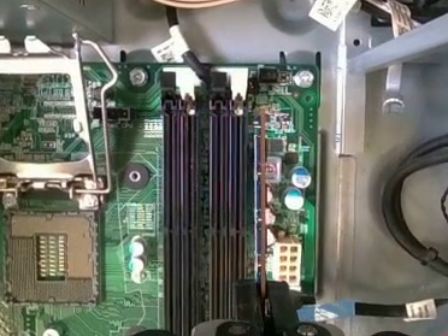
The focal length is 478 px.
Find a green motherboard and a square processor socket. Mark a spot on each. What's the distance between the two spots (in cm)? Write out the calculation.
Green motherboard: pixel (134, 217), depth ≈ 21.3 cm
Square processor socket: pixel (51, 258), depth ≈ 21.3 cm
Gap in the image plane ≈ 4.2 cm
Depth gap = 21.3 - 21.3 = 0.0 cm
Total distance = sqrt(gap in the image plane^2 + depth gap^2) = sqrt(4.2^2 + 0.0^2) = 4.2 cm
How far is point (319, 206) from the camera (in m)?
0.221
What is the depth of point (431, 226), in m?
0.227
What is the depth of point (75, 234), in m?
0.211
